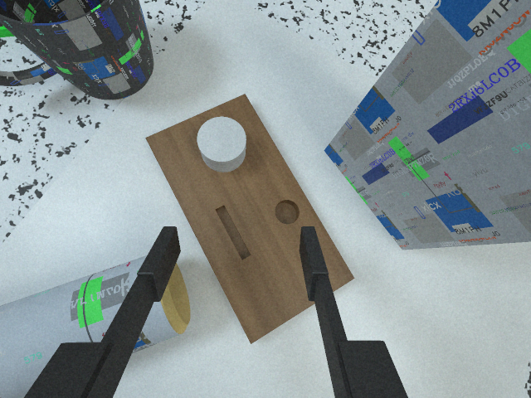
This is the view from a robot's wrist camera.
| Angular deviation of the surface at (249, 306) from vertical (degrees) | 90 deg |
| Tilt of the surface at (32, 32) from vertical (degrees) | 1 deg |
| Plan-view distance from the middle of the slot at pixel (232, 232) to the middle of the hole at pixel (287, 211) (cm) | 4 cm |
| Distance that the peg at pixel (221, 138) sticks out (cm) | 2 cm |
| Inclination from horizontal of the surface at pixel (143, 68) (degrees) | 82 deg |
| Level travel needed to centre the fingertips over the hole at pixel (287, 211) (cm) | 4 cm |
